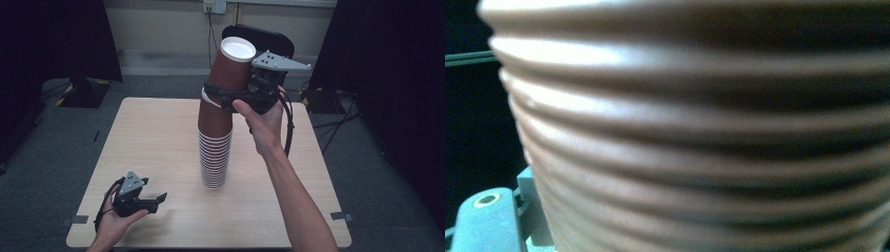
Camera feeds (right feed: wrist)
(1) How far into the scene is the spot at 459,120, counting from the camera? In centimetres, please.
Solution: That's 91.6 cm.
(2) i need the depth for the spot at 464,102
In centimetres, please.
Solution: It's about 91.0 cm away.
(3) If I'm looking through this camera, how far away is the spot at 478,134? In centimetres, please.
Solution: It's 97.2 cm away.
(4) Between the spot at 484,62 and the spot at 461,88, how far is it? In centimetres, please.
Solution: Best guess: 13.3 cm.
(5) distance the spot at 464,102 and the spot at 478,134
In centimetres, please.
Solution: It comes to 14.7 cm.
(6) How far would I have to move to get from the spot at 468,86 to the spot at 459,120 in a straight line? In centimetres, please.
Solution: Roughly 14.3 cm.
